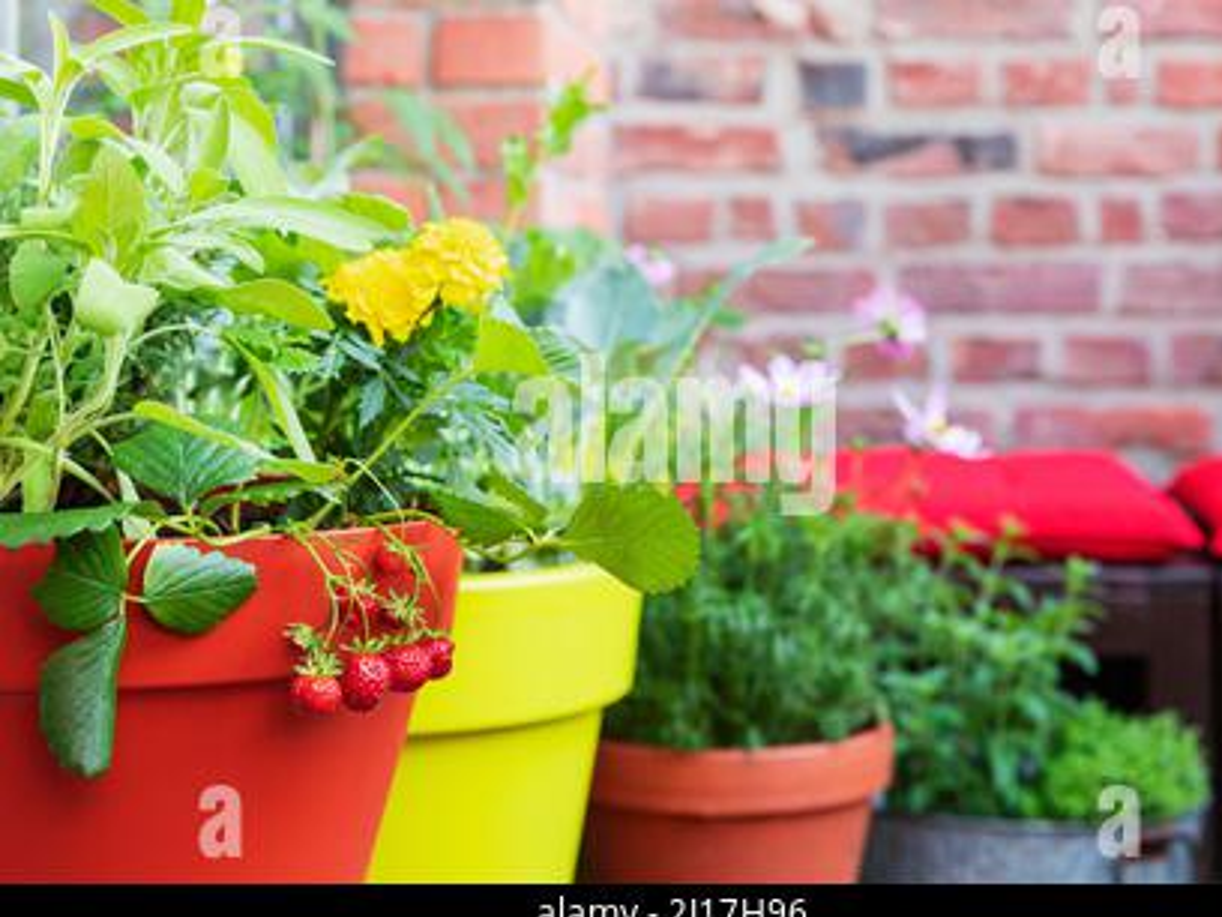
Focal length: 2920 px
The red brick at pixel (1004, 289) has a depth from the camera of 328 centimetres.
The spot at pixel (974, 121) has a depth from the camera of 328 centimetres.
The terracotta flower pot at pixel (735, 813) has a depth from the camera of 230 centimetres.
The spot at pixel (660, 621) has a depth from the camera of 234 centimetres.
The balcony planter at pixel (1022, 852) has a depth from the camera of 248 centimetres.
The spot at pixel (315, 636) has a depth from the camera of 169 centimetres.
